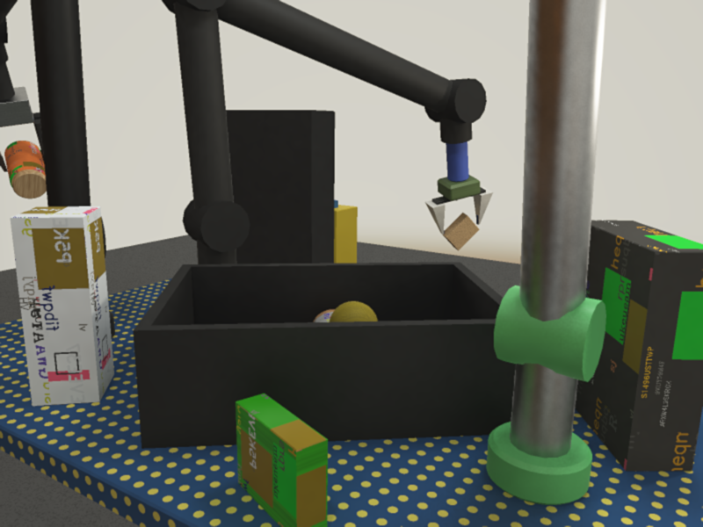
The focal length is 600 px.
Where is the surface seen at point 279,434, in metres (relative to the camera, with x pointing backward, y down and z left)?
(-0.449, 0.129, 0.055)

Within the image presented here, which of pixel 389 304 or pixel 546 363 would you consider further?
pixel 389 304

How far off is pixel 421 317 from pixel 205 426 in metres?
0.362

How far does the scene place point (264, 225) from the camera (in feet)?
5.953

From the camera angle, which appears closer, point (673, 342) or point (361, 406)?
point (673, 342)

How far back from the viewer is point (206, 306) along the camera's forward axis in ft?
2.623

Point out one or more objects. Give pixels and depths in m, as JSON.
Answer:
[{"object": "box", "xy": [646, 345], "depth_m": 0.518}, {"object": "jar", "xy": [25, 169], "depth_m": 1.193}]

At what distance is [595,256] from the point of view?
616mm

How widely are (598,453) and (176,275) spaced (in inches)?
20.26

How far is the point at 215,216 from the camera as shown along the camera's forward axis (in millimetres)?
864

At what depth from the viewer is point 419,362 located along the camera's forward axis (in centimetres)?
58.0

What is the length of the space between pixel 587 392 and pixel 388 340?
0.231 metres

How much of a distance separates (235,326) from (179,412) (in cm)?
9.9

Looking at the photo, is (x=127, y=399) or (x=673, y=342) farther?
(x=127, y=399)

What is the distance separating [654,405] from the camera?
1.743ft

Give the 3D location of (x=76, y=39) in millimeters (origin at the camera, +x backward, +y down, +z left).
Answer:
(-726, -274, 335)

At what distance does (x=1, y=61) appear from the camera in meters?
1.068

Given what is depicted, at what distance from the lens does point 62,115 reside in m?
0.739
